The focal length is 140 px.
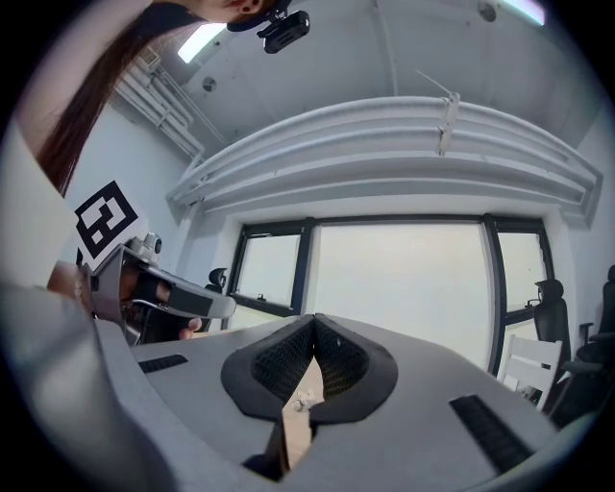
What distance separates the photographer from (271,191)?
4.483 feet

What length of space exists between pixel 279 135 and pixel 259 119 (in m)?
1.585

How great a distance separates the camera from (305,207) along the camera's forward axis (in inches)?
47.98

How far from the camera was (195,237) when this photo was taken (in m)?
1.709

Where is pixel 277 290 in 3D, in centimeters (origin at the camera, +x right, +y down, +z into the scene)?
(-33.6, 45.2, 134.8)

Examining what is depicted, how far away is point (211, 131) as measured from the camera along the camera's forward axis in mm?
1717

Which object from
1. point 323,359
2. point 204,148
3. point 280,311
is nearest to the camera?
point 323,359

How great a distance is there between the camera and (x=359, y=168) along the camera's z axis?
1.024 m

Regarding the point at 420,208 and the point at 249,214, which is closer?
the point at 420,208

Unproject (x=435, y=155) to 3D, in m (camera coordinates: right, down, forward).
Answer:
(0.849, -0.611, 0.715)

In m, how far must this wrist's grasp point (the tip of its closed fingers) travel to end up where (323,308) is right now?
1.179

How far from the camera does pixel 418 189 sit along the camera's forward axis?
0.842 meters

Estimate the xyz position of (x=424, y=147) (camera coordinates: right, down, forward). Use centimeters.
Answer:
(71.2, -61.4, 67.7)

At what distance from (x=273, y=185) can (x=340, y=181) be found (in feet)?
2.201

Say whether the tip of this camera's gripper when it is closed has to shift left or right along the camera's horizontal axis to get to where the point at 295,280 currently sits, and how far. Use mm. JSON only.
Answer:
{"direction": "left", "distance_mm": 134}

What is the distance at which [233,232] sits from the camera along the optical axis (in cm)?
158.5

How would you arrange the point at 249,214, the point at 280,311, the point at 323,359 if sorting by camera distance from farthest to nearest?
the point at 249,214, the point at 280,311, the point at 323,359

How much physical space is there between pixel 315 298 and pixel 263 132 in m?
1.333

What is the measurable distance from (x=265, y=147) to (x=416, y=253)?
4.709ft

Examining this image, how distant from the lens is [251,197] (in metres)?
1.470

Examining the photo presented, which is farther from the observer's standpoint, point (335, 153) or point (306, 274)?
point (306, 274)

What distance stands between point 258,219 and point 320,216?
2.391 feet

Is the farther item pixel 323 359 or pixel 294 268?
pixel 294 268

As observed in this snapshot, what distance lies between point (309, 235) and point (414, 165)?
1.040 m

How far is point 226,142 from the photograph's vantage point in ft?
6.554

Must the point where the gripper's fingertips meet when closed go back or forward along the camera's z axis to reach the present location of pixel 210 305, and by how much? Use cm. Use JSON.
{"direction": "forward", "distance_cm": 1.8}

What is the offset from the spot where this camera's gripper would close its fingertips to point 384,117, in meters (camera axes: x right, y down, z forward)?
(0.401, -0.736, 0.477)
